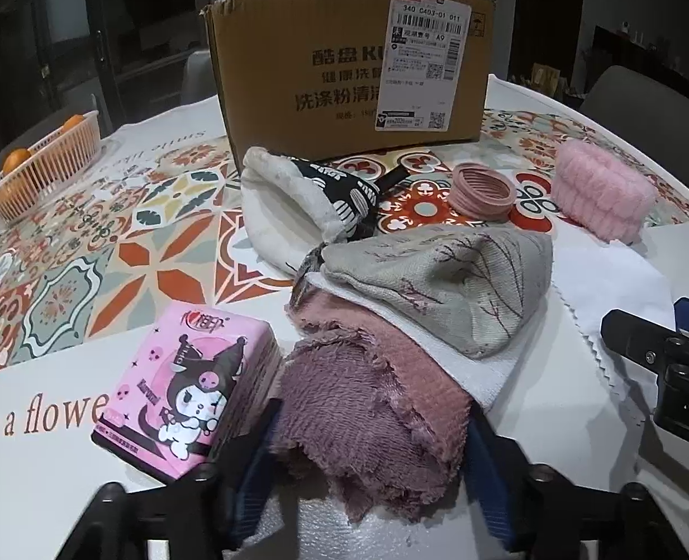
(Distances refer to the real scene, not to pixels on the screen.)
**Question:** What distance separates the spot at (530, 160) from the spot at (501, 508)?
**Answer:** about 31.4 cm

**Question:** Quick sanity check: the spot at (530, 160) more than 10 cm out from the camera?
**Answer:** yes

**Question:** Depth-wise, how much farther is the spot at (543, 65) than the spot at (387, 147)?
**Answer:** about 167.6 cm

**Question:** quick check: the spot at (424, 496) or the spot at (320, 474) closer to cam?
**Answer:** the spot at (424, 496)

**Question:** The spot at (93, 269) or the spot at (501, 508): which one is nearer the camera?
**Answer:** the spot at (501, 508)

